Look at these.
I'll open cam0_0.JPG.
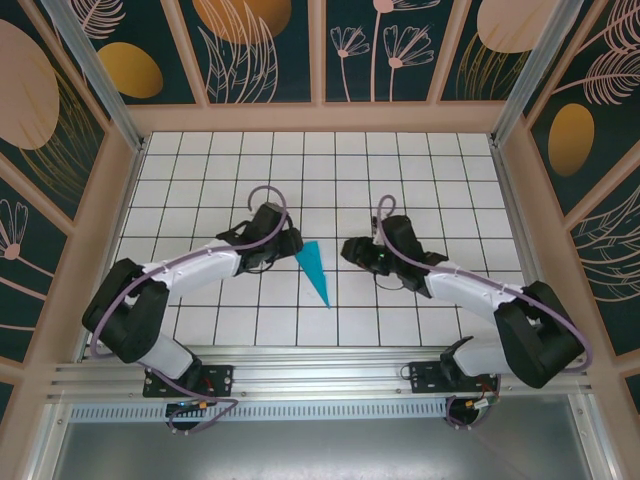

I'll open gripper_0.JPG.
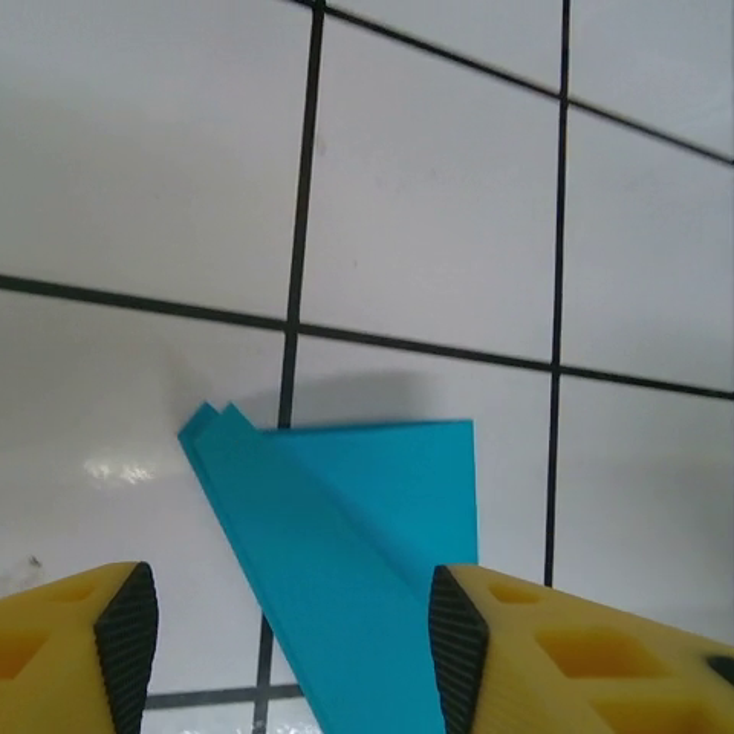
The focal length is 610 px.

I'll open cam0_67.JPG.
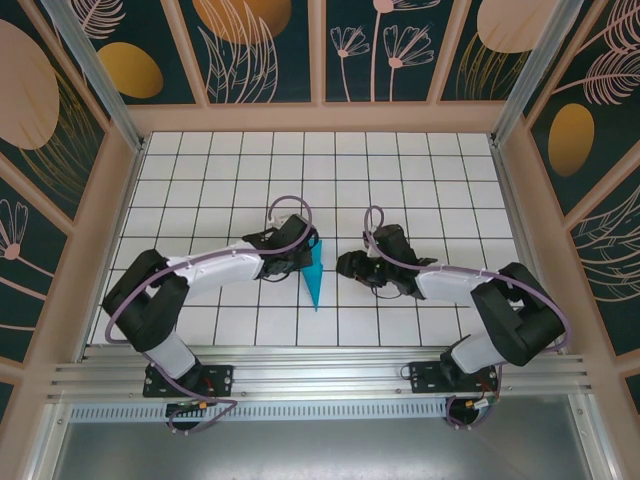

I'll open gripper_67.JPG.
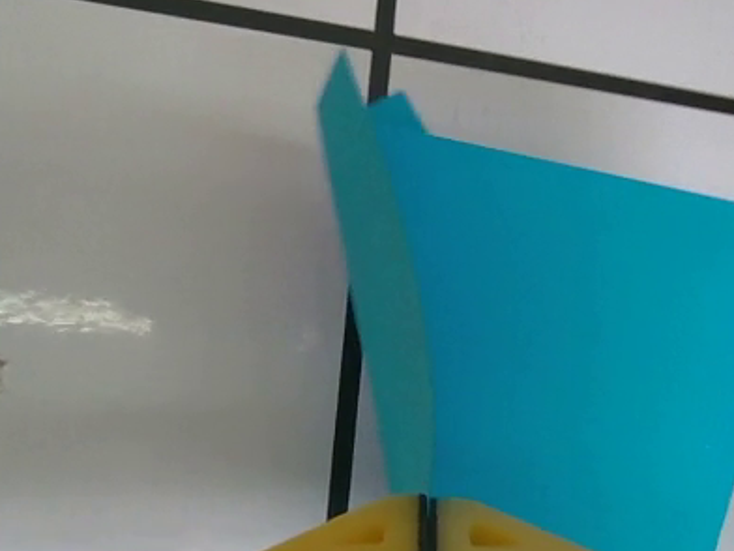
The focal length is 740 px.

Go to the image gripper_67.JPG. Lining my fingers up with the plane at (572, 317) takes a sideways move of 2.5 cm to the right.
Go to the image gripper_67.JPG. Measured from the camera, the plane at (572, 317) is 12.6 cm away.
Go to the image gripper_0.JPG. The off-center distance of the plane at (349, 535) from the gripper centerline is 1.5 cm to the right.
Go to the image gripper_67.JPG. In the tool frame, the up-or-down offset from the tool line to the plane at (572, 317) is 0.8 cm up.
